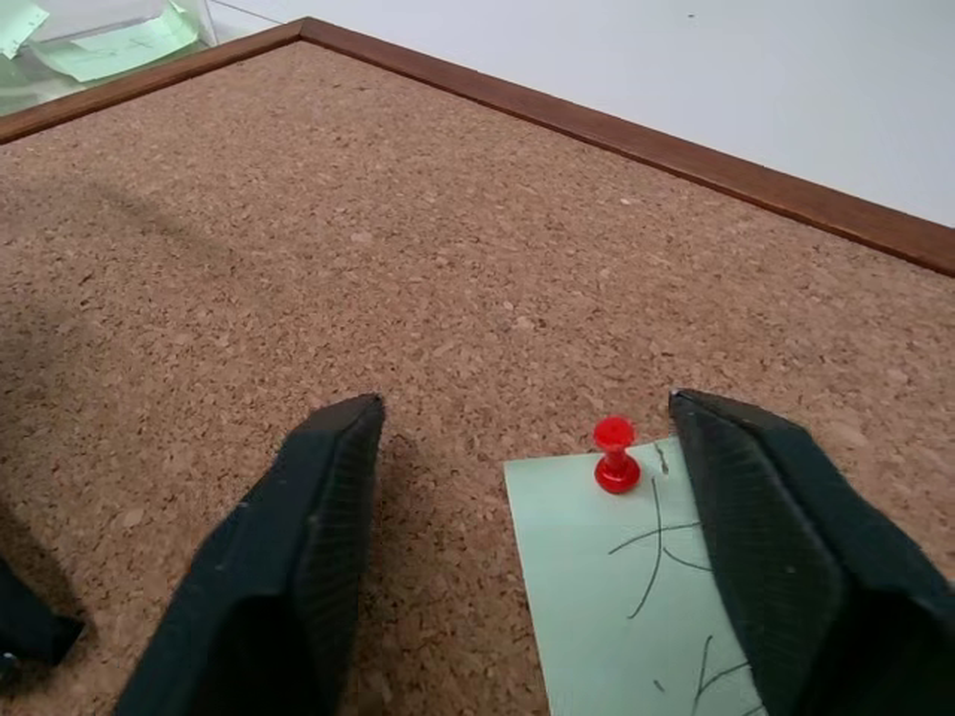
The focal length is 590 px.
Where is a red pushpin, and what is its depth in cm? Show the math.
Position in the image: (612, 452)
Endpoints: (614, 416), (617, 492)
Size in pixels = sqrt((617 - 614)**2 + (492 - 416)**2) = 76 px
Actual size ~ 1.3 cm
Depth = focal length * actual size / size in pixels = 590 * 1.3 / 76 = 10.1 cm
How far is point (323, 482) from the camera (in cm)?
7.6
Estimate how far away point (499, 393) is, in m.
0.12
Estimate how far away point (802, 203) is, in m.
0.15
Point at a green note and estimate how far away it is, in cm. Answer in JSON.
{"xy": [658, 597], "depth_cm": 8.7}
